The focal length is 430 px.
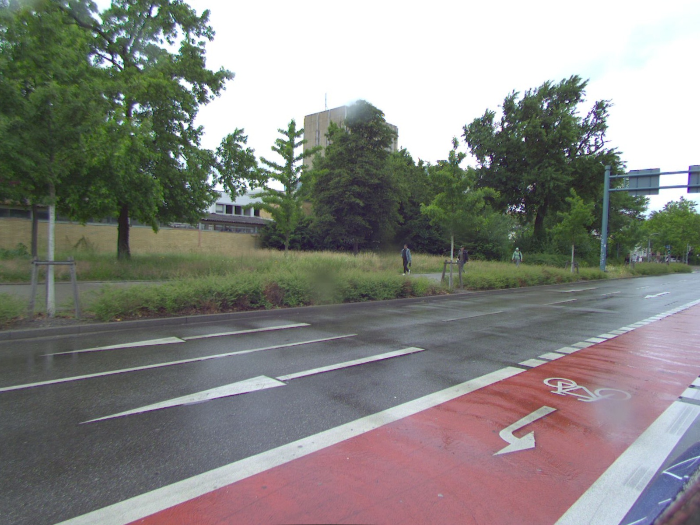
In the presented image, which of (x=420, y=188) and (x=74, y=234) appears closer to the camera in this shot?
(x=74, y=234)

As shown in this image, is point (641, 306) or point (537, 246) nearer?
point (641, 306)

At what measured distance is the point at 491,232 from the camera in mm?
38453

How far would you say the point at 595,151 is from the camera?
150ft

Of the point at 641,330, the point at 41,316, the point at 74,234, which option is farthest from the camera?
the point at 74,234

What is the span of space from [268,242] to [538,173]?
25825mm

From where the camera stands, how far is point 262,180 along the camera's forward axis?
2222 cm

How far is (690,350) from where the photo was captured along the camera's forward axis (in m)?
7.49

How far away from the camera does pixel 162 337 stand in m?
9.34

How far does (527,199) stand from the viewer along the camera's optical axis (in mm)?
45416

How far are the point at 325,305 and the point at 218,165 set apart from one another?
12564 millimetres

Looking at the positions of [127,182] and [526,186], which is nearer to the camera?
[127,182]

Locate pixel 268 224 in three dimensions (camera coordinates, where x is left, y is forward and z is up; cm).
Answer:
(676, 3577, 307)

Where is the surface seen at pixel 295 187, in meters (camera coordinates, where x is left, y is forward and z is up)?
(3.15, 24.74, 4.12)

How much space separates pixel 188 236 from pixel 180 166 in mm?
13569

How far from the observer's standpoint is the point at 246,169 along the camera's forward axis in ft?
68.4

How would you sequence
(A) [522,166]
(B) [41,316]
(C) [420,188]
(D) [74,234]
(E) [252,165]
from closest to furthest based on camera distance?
(B) [41,316]
(E) [252,165]
(D) [74,234]
(C) [420,188]
(A) [522,166]

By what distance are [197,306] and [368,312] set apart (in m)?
5.36

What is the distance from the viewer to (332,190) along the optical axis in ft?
93.4

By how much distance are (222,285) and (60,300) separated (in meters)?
3.33

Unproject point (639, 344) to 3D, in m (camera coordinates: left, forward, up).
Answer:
(-5.01, 7.83, -1.37)

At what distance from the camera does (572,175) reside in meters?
40.0

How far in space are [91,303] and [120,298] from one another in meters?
0.60
